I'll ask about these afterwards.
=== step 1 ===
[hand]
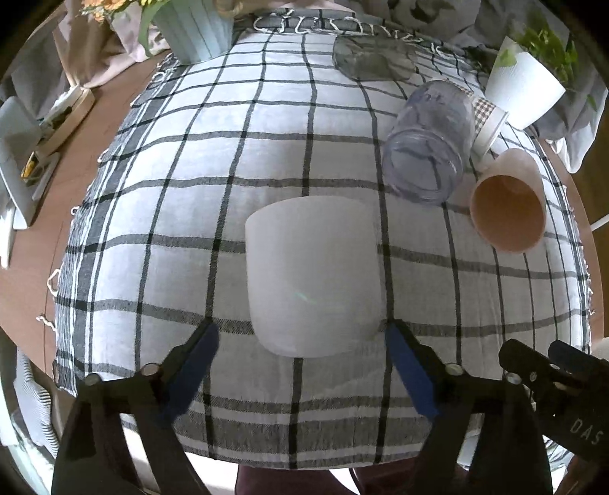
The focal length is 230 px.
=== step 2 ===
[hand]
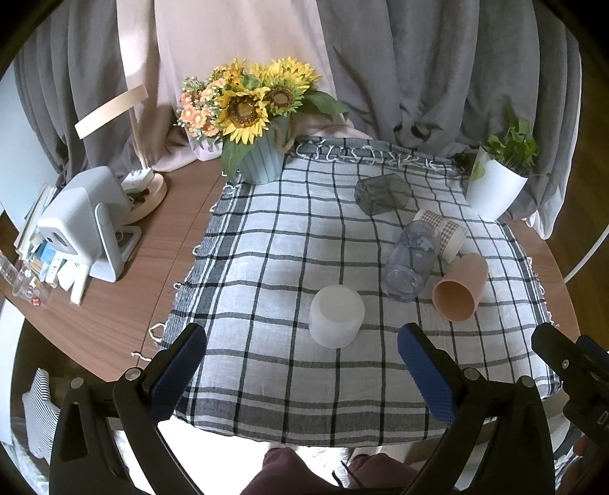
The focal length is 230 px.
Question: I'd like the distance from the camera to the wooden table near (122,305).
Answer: Looks like 32.1 centimeters.

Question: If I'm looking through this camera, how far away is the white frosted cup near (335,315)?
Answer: Approximately 24.8 centimeters.

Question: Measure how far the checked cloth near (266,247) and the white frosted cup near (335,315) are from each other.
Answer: About 18.1 centimeters, straight-line.

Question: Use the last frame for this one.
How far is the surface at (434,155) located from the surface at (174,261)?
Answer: Somewhere around 66.4 centimeters.

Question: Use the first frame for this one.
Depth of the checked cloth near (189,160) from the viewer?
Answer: About 17.8 centimeters.

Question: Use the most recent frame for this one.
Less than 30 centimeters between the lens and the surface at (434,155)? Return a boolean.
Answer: false

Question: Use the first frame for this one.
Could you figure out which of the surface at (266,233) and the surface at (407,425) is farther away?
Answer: I think the surface at (407,425).

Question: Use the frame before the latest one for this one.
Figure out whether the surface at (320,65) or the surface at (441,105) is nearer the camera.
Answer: The surface at (441,105) sits closer.

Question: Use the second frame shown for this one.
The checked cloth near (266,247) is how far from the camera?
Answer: 38.1 centimeters from the camera.

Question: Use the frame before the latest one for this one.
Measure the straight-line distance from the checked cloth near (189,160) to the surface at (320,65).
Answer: The distance is about 21.8 centimeters.

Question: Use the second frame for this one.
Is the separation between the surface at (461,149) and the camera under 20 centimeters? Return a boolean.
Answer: false

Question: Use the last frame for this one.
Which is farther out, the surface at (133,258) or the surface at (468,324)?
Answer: The surface at (133,258) is deeper.

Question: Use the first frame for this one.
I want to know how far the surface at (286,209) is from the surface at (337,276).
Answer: They're about 3.5 centimeters apart.

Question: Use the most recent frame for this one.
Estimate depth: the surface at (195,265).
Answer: About 36.5 centimeters.

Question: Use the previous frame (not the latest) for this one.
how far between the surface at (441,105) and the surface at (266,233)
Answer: That's roughly 15.6 centimeters.

